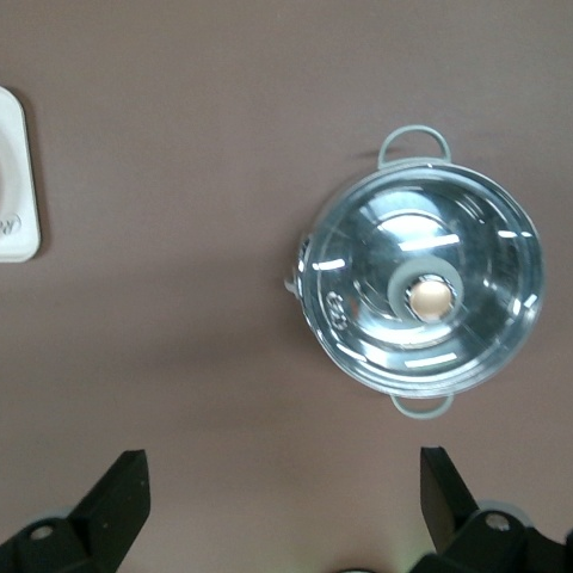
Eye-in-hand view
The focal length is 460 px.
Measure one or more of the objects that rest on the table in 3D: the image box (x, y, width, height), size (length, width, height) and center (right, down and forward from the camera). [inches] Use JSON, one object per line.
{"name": "pot with glass lid", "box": [289, 125, 255, 293], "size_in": [12.4, 9.4, 7.1], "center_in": [6.3, 0.5, 19.6]}

